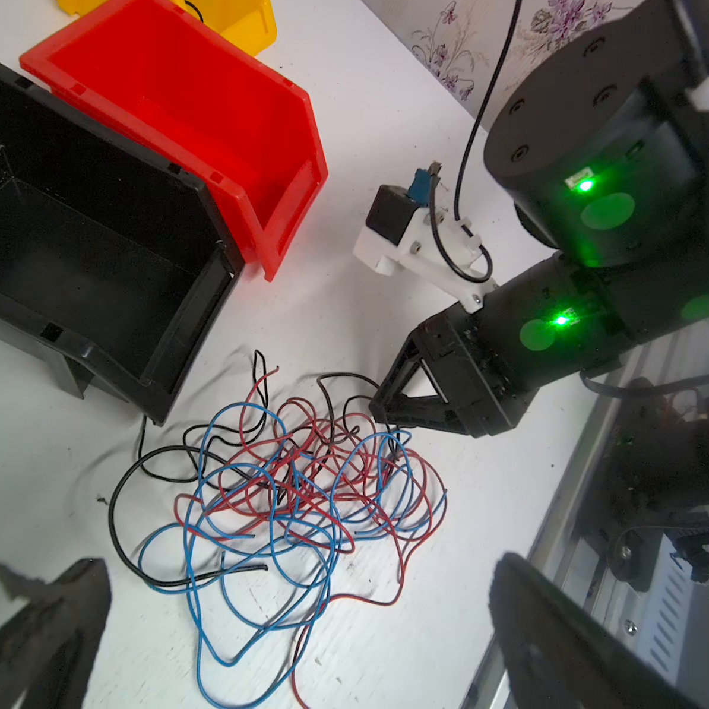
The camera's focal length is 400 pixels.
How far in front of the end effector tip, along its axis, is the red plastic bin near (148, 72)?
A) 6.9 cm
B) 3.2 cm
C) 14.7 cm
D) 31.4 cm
D
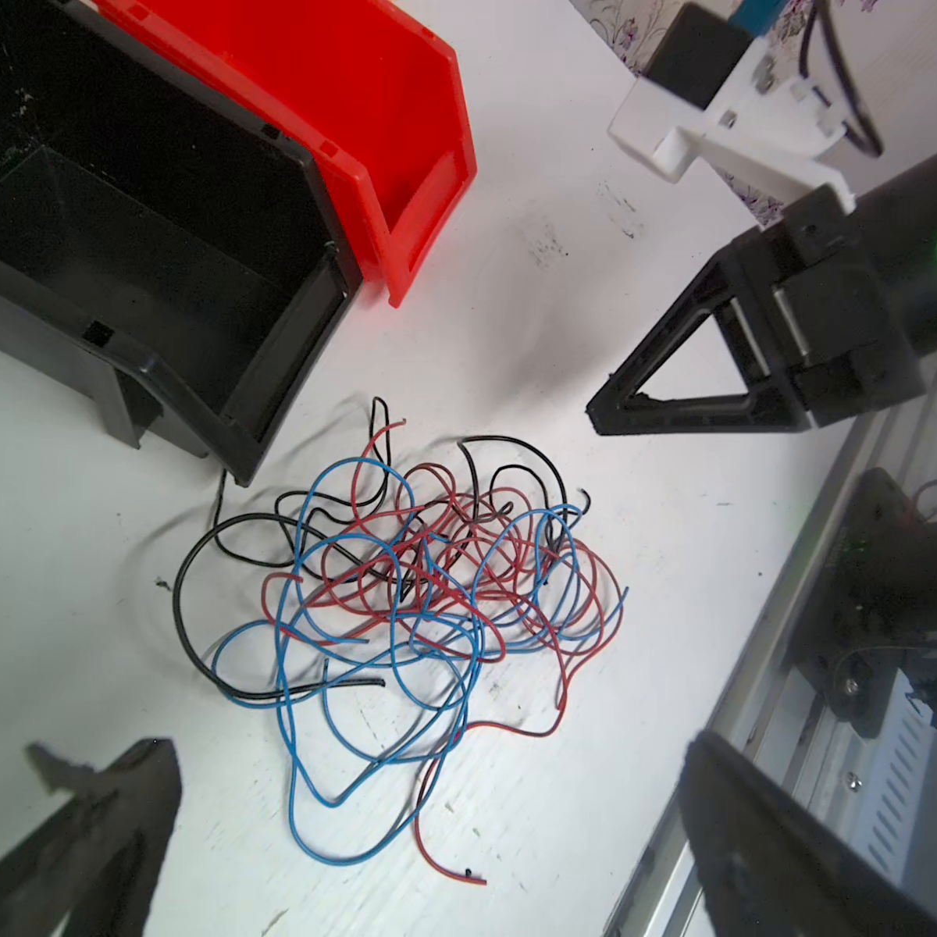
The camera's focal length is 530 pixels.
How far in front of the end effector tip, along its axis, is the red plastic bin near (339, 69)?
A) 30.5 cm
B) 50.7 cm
A
